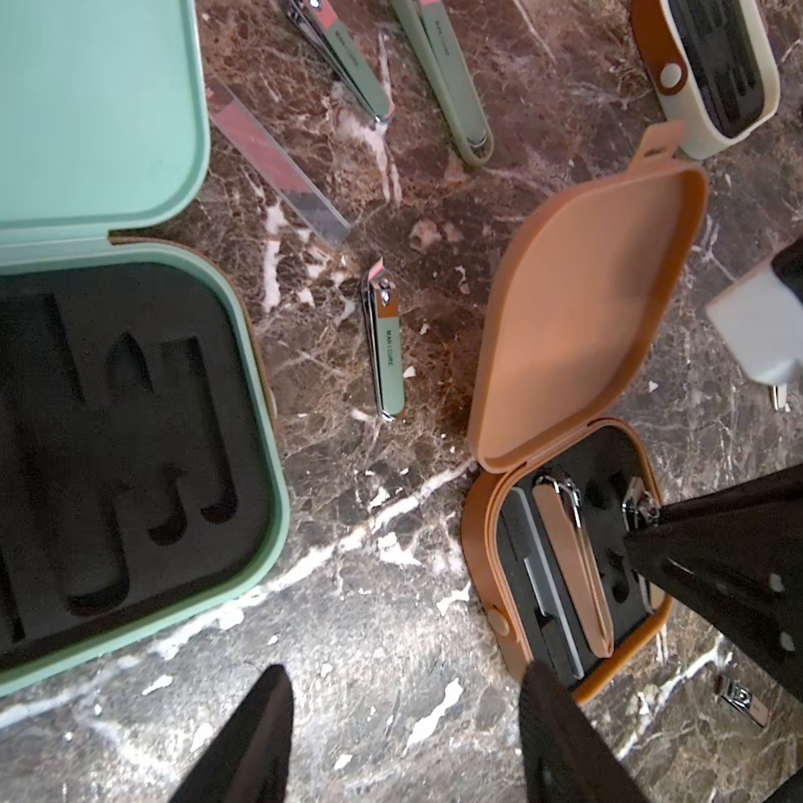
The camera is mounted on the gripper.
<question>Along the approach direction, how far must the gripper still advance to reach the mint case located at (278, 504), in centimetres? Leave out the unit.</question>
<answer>7.0</answer>
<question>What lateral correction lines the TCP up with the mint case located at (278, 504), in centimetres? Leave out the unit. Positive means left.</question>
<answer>4.2</answer>
